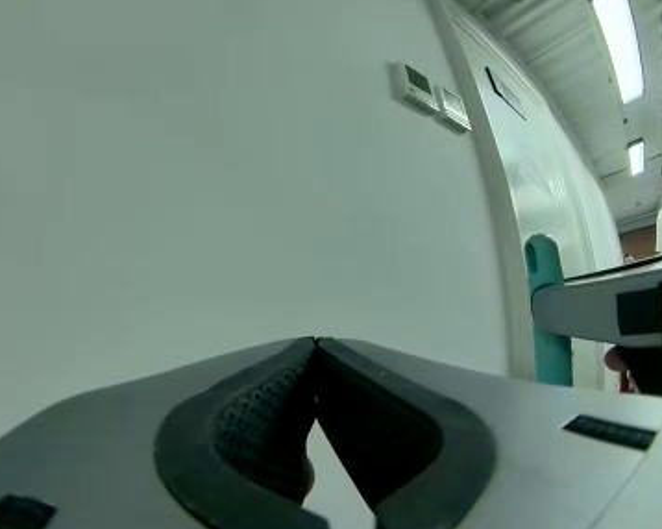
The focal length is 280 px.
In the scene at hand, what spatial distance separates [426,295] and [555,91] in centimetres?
291.7

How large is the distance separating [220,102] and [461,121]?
499mm

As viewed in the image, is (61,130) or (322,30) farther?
(322,30)

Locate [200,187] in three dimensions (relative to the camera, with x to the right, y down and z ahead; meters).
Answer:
(-0.115, -0.065, 0.223)

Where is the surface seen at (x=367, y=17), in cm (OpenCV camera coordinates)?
(7.9, -47.7, 41.3)

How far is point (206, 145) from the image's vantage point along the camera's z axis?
0.748 ft

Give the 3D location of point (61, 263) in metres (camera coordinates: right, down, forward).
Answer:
(-0.197, 0.009, 0.158)

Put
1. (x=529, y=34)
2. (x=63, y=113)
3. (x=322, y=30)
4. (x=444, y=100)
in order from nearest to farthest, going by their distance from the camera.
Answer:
1. (x=63, y=113)
2. (x=322, y=30)
3. (x=444, y=100)
4. (x=529, y=34)

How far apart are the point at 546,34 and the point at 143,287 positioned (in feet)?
8.744

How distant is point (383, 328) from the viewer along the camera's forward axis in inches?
12.78

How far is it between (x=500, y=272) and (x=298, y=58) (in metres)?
0.527

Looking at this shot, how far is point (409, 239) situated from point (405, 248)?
17 mm

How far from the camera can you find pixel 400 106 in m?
0.412

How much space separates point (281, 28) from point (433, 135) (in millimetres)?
316

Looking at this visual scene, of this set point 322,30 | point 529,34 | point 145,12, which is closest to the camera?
point 145,12

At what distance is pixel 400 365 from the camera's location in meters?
0.089

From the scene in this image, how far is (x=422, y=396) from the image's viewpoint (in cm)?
7.3

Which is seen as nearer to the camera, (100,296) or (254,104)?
(100,296)

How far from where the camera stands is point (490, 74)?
0.786 m

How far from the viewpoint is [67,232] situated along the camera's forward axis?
0.161m

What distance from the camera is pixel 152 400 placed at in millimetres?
64

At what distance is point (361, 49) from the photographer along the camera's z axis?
0.382 meters

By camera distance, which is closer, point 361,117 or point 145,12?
point 145,12
